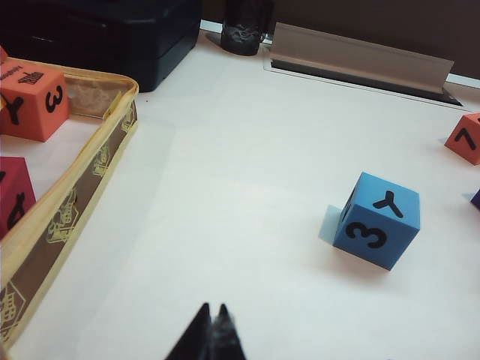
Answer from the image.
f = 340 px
Would you say the orange block seen at (34,112) sits to the left of the gripper?
1) No 2) Yes

2

If the fingertips moved straight toward the blue block seen at (379,223) and could travel 40 cm, would they fall short of it?
1) No 2) Yes

1

Is the orange block seen at (34,112) down or up from the blue block seen at (379,223), going by the image?
1) down 2) up

2

